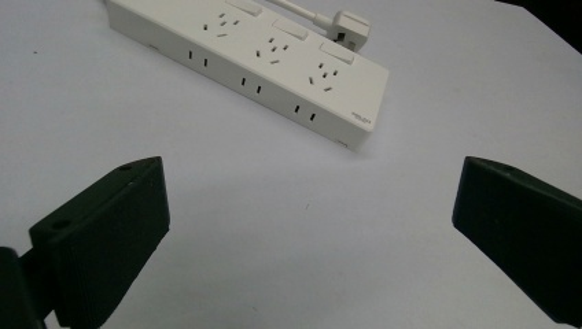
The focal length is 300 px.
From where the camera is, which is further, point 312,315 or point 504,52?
point 504,52

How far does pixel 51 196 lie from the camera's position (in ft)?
0.476

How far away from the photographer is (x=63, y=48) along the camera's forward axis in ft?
0.662

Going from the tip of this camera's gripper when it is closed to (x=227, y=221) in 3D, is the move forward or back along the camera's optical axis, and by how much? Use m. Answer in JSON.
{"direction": "forward", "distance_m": 0.053}

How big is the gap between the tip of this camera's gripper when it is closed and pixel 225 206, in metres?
0.078

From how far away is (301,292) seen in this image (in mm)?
155

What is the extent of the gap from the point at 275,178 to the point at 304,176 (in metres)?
0.021

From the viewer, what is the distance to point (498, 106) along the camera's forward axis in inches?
13.80

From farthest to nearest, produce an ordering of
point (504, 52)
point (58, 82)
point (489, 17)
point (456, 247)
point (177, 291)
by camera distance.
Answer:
point (489, 17) > point (504, 52) > point (456, 247) > point (58, 82) > point (177, 291)

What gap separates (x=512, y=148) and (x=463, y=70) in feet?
0.416

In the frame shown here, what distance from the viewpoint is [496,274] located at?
7.93 inches

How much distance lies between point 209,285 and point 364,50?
289 mm

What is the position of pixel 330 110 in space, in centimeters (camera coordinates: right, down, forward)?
(2.7, -3.8, 21.0)

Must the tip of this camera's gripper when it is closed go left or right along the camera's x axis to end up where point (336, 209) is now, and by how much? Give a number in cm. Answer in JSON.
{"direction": "right", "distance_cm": 2.0}

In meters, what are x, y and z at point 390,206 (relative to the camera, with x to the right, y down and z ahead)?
(0.069, 0.029, 0.208)

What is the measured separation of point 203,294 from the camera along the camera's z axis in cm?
14.1

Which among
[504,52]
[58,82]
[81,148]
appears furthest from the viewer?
[504,52]

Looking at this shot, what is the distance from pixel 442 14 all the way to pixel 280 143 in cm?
43.1

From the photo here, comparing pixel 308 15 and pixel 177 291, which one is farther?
pixel 308 15

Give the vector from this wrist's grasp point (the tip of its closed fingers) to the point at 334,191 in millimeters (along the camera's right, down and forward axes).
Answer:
(19, 16, 89)

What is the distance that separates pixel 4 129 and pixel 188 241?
116 mm

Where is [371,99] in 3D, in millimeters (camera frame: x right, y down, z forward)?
(62, -51, 231)

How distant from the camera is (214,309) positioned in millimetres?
138

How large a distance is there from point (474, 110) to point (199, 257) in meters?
0.322

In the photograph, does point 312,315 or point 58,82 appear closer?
point 312,315

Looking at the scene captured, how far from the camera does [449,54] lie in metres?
0.392

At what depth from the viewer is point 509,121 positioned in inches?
13.33
